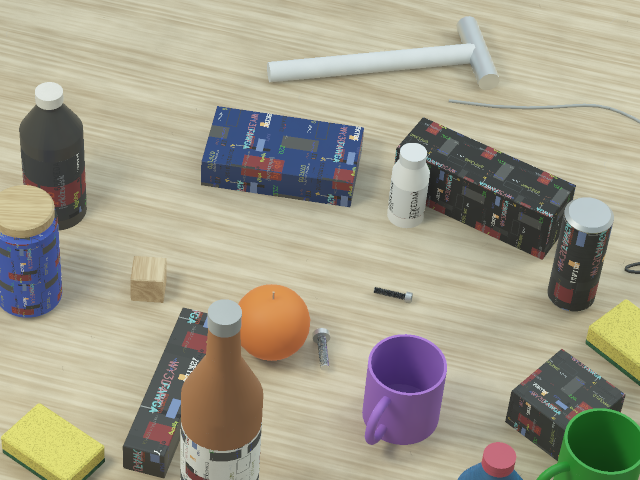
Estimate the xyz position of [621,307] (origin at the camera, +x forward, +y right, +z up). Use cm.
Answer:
(207.2, 32.8, -7.3)

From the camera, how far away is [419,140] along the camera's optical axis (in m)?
2.178

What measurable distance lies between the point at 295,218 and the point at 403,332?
0.670 ft

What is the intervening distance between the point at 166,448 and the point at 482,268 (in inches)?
17.75

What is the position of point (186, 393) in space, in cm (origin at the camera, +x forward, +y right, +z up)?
(174.3, -12.2, -14.1)

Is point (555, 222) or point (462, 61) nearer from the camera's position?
point (555, 222)

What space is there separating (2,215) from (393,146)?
52.4cm

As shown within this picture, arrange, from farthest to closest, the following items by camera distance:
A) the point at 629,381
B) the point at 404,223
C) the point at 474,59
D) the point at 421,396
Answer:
1. the point at 474,59
2. the point at 404,223
3. the point at 629,381
4. the point at 421,396

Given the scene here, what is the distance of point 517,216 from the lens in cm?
213.1

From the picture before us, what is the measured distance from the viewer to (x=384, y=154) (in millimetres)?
2259

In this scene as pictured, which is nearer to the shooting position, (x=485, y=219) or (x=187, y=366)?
(x=187, y=366)

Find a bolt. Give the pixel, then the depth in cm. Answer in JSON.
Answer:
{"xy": [322, 341], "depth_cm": 203.4}

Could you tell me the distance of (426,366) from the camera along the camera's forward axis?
197.8cm

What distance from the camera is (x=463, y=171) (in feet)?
7.043

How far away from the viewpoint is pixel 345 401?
78.65 inches

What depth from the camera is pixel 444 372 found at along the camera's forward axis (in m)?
1.927

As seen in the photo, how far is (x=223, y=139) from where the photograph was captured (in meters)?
2.203

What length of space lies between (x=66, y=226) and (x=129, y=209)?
0.252 feet
